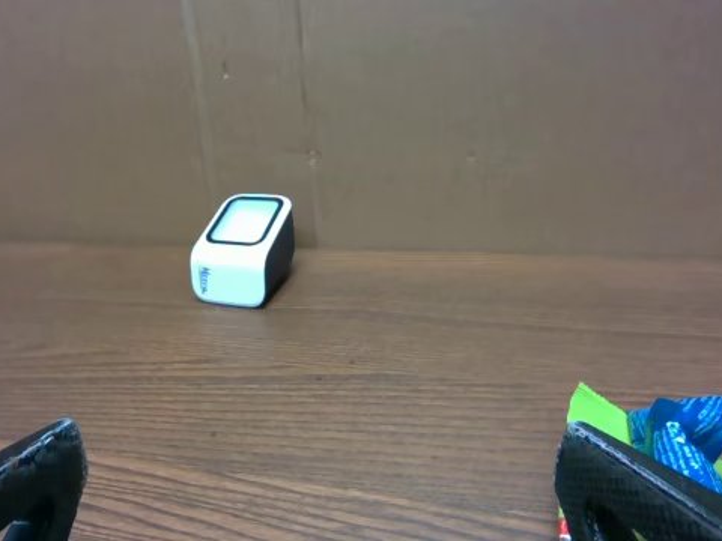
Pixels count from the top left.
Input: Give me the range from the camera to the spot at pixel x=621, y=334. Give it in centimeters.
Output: about 45.6 cm
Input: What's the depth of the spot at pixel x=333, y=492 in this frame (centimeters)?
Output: about 30.7 cm
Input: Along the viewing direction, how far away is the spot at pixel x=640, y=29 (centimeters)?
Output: about 50.4 cm
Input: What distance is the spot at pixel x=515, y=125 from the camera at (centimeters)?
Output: about 56.1 cm
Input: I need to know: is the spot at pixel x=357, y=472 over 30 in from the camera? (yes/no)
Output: no
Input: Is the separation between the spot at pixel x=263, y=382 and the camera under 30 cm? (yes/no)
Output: no
